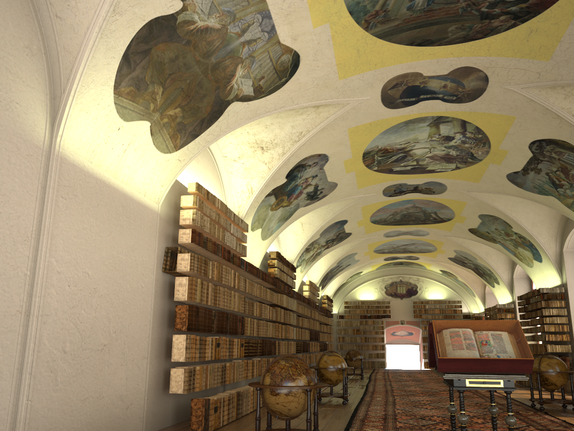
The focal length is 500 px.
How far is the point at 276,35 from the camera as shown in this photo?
8695 millimetres

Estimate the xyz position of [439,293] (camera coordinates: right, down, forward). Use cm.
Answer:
(1137, 504, 3700)

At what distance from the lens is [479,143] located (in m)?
14.5

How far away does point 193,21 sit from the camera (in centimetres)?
744

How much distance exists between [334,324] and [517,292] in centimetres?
1478

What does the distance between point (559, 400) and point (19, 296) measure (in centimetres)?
1311

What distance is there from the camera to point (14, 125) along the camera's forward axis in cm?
596

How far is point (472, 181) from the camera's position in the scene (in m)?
17.5

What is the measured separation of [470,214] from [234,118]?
47.0 feet

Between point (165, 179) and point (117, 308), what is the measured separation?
8.92 ft

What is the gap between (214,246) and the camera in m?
11.0

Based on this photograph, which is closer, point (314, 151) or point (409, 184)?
point (314, 151)

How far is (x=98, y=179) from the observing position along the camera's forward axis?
7.55m

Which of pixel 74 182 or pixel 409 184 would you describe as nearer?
pixel 74 182

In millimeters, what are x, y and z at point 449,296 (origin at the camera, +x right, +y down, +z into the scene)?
(12024, 5265, 36825)

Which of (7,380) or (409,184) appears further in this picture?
(409,184)

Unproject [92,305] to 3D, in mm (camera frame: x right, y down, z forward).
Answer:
(-2841, 1170, 7268)

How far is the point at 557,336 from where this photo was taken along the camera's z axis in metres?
18.7

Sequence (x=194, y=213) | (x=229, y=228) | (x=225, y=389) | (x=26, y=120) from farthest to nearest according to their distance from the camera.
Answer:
(x=225, y=389), (x=229, y=228), (x=194, y=213), (x=26, y=120)

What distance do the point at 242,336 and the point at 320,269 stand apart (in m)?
14.3

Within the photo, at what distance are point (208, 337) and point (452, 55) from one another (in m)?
7.78

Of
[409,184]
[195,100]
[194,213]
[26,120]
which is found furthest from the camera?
[409,184]

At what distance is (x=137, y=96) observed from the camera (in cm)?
769
